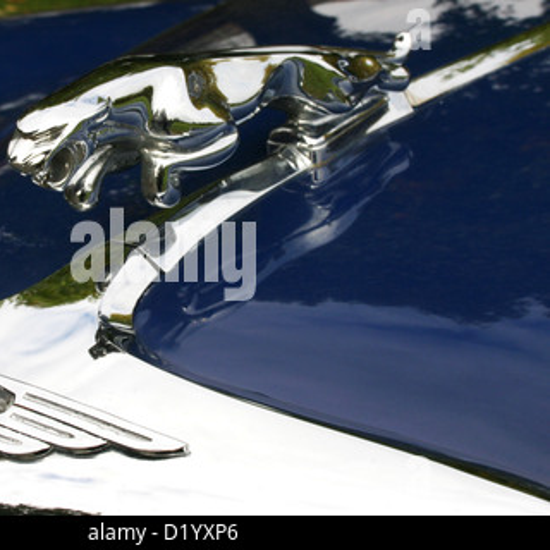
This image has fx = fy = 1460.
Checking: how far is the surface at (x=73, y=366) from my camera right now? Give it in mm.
Estimated at 548 millimeters.
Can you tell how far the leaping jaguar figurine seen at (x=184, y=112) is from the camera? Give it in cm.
Its depth is about 58.0 centimeters.
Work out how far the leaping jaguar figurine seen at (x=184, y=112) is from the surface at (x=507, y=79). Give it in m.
Estimated: 0.162 meters.
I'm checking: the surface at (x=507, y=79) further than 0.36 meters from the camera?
Yes
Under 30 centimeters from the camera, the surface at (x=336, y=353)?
No
